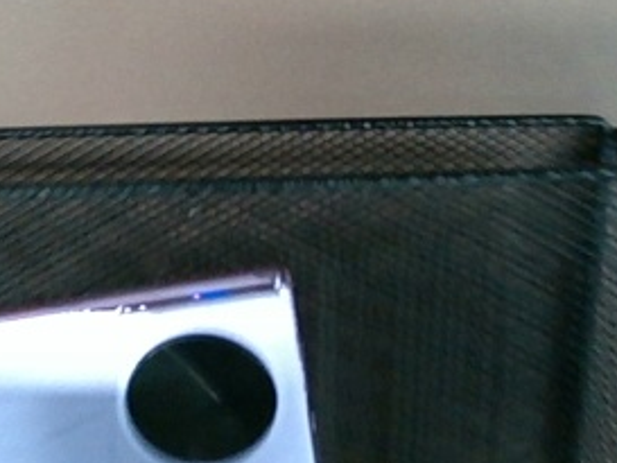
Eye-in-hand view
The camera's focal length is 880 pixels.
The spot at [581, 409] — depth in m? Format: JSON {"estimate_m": 0.297}
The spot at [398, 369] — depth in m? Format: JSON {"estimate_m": 0.285}
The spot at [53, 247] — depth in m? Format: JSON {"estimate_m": 0.258}
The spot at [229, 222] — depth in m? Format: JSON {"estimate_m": 0.263}
